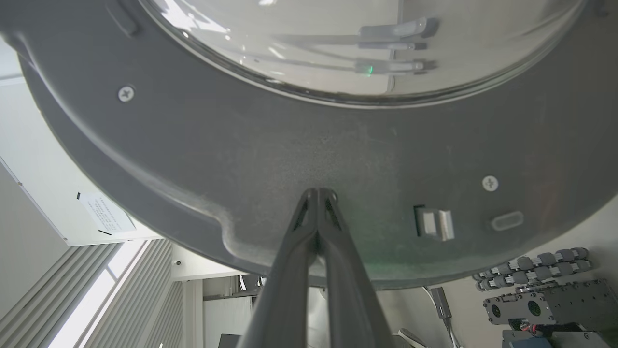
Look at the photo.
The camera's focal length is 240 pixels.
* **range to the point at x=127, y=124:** 119 mm
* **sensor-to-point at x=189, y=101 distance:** 123 mm
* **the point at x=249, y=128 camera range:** 124 mm
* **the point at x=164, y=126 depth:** 118 mm
